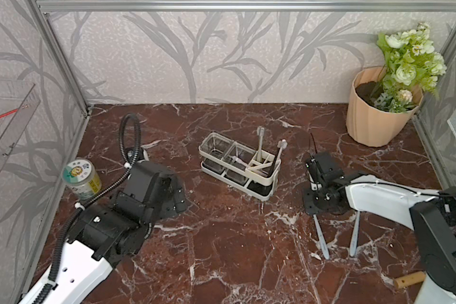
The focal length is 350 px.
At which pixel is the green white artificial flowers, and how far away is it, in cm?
(414, 69), 93.4 cm
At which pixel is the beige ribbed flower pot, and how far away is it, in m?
(368, 124), 1.025 m
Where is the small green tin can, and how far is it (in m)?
(80, 176), 0.951 m
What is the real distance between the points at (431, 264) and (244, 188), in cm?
56.0
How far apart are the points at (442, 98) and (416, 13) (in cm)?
31.3
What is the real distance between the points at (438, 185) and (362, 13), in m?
0.549
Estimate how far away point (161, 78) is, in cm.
118.6
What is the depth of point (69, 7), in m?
0.956
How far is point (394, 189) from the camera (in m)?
0.608
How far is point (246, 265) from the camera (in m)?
0.879
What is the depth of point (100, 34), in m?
1.052
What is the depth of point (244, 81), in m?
1.200
